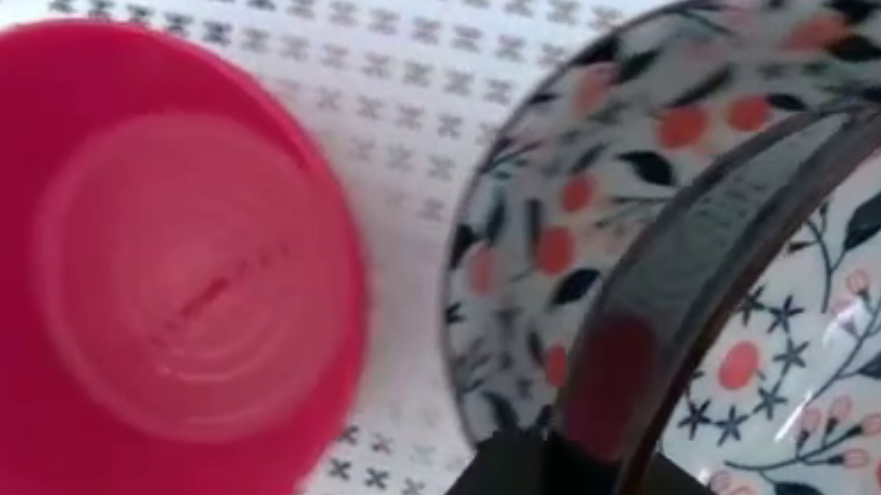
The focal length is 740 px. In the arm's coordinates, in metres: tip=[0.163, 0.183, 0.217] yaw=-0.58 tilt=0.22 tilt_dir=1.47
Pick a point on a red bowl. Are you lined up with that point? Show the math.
Red bowl: pixel (107, 296)
Going straight down, the gripper lands at: (553, 341)
Gap right in the image: about -0.125 m
Gap up in the image: about 0.008 m
Image right, in the arm's axes = (cos(yaw), sin(yaw)) = (cos(-0.58), sin(-0.58)) = (0.836, -0.548)
Image up, in the arm's axes = (-sin(yaw), cos(yaw)) = (0.548, 0.836)
Move = gap right * image right + gap up * image up = -0.125 * (0.836, -0.548) + 0.008 * (0.548, 0.836) = (-0.100, 0.075) m
Goal = tip + move = (0.163, 0.183) + (-0.100, 0.075) = (0.063, 0.258) m
Distance to move = sqrt((-0.100)^2 + 0.075^2) = 0.125 m
Lined up (within 0.02 m)? 0.125 >= 0.02, so no
